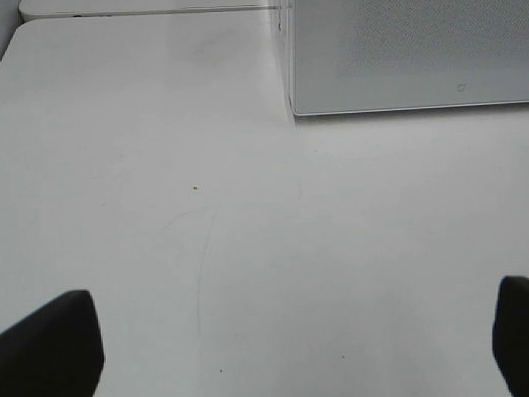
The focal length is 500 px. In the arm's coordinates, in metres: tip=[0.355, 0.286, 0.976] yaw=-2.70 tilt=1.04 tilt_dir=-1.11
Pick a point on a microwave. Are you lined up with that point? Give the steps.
Microwave: at (364, 47)
Going straight down, the gripper lands: below the image
Gap right in the image ≈ 0.061 m
Gap up in the image ≈ 0.361 m
Image right, in the arm's axes = (cos(yaw), sin(yaw)) = (cos(-2.70), sin(-2.70)) = (-0.904, -0.427)
Image up, in the arm's axes = (-sin(yaw), cos(yaw)) = (0.427, -0.904)
Move = gap right · image right + gap up · image up = 0.061 · (-0.904, -0.427) + 0.361 · (0.427, -0.904) = (0.099, -0.352) m
Target = tip + move = (0.355, 0.286) + (0.099, -0.352) = (0.454, -0.066) m
Distance to move = √(0.099² + (-0.352)²) = 0.366 m
Lined up (within 0.02 m)? 0.366 ≥ 0.02, so no
